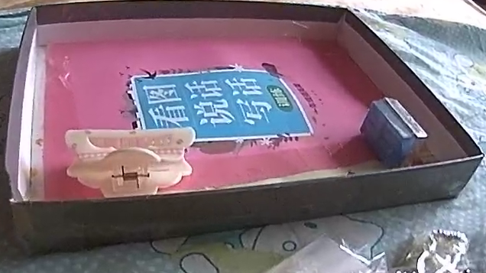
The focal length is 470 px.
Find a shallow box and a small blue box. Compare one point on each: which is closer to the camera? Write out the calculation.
Shallow box: at (91, 60), depth ≈ 35.8 cm
Small blue box: at (392, 133), depth ≈ 31.6 cm
Compare the depths: 31.6 < 35.8
Answer: small blue box
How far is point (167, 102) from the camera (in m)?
0.333
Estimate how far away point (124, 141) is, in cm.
26.0
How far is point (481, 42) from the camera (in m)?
0.534
